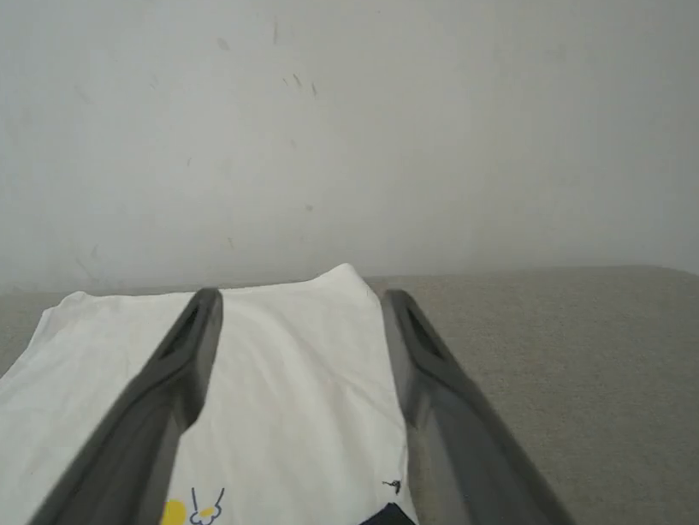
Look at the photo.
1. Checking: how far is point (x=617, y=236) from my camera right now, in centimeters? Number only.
57.3
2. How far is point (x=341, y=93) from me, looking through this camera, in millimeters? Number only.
482
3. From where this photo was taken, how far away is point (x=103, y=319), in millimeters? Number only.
429
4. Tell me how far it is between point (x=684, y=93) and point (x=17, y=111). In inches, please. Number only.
31.4
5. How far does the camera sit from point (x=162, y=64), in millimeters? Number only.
466
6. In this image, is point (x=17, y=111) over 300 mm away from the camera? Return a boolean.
True
